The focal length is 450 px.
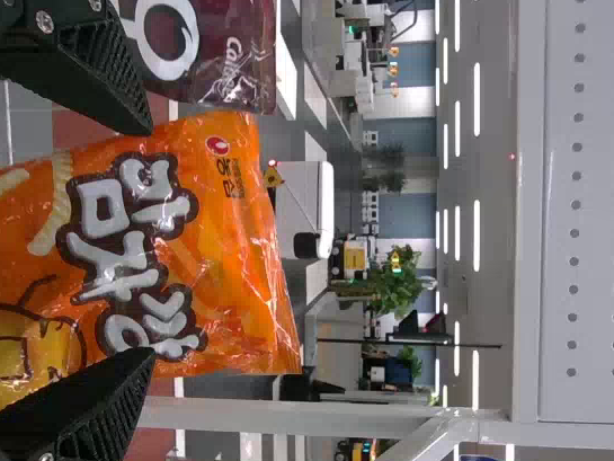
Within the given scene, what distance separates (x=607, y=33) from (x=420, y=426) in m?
0.240

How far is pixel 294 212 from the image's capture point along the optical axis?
3281 mm

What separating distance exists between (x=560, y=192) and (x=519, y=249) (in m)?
0.039

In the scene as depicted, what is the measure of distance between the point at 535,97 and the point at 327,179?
10.328ft

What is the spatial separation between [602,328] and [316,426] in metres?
0.177

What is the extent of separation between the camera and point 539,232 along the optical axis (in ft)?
0.792

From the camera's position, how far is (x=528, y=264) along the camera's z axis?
0.796 ft

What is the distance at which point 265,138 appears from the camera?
13.819ft

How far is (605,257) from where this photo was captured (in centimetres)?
23.8

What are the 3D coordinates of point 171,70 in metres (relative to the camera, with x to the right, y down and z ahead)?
(-0.076, -0.091, 0.255)

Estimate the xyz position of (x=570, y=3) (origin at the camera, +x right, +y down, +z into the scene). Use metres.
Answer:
(0.143, -0.123, 0.234)

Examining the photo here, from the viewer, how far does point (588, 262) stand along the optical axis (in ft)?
0.785

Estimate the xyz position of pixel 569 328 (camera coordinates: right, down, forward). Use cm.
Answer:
(14.9, 5.6, 24.2)

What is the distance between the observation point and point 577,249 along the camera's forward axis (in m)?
0.240

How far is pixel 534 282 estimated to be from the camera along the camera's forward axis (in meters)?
0.243

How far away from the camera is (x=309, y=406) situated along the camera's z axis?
283 millimetres

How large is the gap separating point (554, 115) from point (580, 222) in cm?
6.1

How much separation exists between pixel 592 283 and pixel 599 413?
0.249 ft
